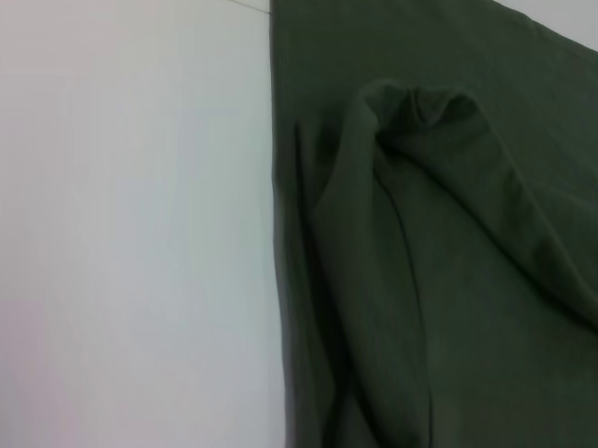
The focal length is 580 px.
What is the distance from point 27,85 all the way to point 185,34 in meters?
0.083

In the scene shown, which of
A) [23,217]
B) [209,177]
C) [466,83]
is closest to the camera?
[23,217]

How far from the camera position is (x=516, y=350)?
0.270 m

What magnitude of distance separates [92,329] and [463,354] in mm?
154

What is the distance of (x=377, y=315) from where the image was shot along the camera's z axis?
8.77 inches

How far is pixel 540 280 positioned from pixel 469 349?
72 millimetres

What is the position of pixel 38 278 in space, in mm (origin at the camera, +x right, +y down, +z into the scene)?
(-82, 17, 183)

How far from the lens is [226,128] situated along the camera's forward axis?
0.838 ft

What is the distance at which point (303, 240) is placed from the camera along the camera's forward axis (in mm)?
241

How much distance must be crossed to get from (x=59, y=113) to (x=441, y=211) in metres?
0.178

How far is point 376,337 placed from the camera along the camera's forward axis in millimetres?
219

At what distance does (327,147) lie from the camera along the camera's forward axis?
27.4 cm

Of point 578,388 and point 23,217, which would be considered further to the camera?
point 578,388

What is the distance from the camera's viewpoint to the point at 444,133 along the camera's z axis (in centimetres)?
28.1

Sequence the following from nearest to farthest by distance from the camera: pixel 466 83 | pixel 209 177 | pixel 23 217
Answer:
pixel 23 217, pixel 209 177, pixel 466 83

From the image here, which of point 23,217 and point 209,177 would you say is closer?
point 23,217

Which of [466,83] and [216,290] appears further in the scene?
[466,83]

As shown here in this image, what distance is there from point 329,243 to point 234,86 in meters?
0.092

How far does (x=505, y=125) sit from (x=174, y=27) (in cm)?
21.7

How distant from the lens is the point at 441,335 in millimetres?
250

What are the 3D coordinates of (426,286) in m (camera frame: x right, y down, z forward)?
(0.057, 0.028, 0.259)

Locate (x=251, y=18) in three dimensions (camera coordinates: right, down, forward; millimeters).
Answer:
(-25, -108, 304)

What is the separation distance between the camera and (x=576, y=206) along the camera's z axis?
0.362m
